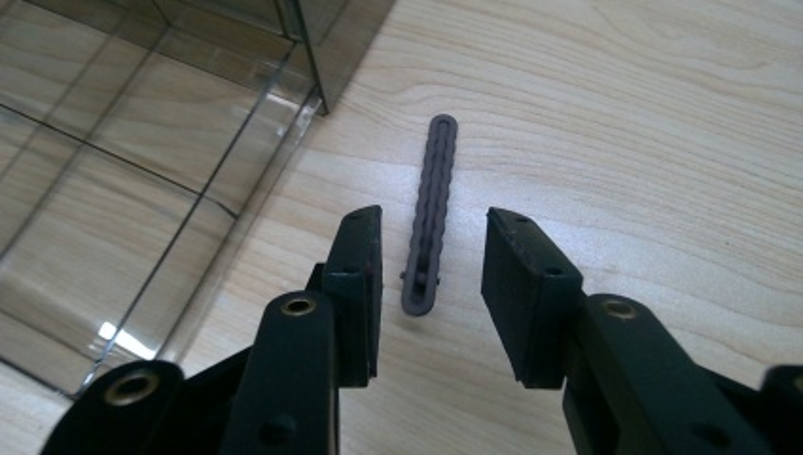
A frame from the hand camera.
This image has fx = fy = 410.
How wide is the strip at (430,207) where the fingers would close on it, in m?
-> 0.011 metres
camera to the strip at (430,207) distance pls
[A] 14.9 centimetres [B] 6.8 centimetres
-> [A]
